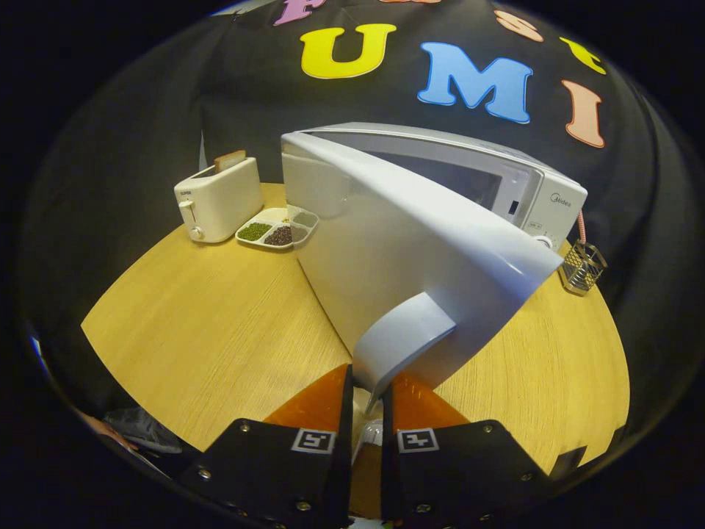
Please report the distance between the lens and the round wooden table at (203, 330). Round it.
29 centimetres

Tell me how much more distant the white divided tray at (277, 228) is than the white microwave at (542, 198). Round it.
30 centimetres

Estimate depth: the white toaster at (218, 198). Round it.
42 centimetres

